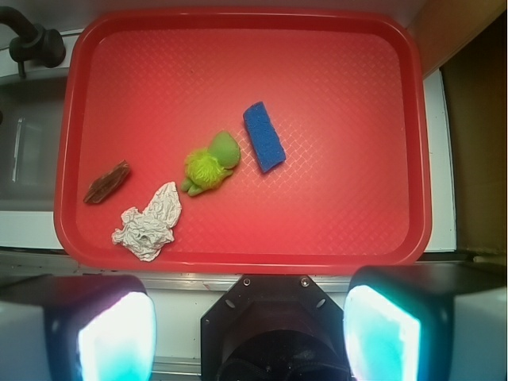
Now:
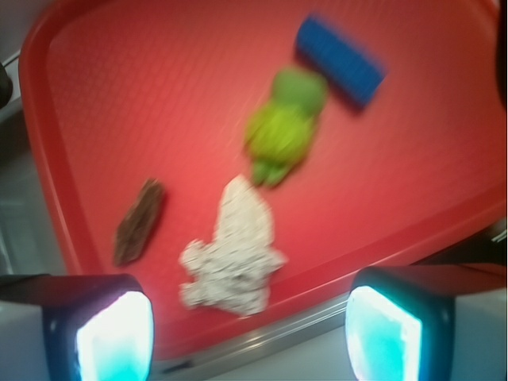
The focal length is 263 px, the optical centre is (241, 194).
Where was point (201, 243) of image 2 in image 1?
[135, 210]
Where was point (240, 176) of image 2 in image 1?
[173, 182]
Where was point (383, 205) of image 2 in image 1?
[251, 235]
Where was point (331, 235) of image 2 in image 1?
[212, 239]
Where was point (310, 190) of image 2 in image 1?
[212, 208]
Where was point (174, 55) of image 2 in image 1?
[173, 89]
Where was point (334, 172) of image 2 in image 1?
[231, 203]
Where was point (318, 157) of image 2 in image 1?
[226, 190]
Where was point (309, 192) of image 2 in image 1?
[211, 208]
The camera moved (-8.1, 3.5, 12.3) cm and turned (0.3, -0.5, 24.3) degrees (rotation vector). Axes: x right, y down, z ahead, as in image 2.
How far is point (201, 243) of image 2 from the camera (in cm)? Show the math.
Match in image 1: (135, 210)
Lens distortion: small
With the camera's turn undone = (135, 210) rotated by (-0.3, 0.5, -24.3) degrees = (154, 253)
Disparity in x = 154 − 201 = -47 px
Pixels from centre = 154 − 241 = -87 px
Depth = (focal length × move right − pixels from centre × move ahead) ÷ disparity = (263 × (-8.1) − (-87) × 12.3) ÷ (-47) = (-2130.3 − (-1070.1)) ÷ (-47) = -1060.2 ÷ (-47) = 22.6 cm
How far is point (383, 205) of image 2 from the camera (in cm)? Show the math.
Match in image 1: (251, 235)
Lens distortion: small
With the camera's turn undone = (251, 235) rotated by (-0.3, 0.5, -24.3) degrees = (270, 228)
Disparity in x = 270 − 383 = -113 px
Pixels from centre = 270 − 241 = 29 px
Depth = (focal length × move right − pixels from centre × move ahead) ÷ disparity = (263 × (-8.1) − 29 × 12.3) ÷ (-113) = (-2130.3 − 356.7) ÷ (-113) = -2487 ÷ (-113) = 22.0 cm
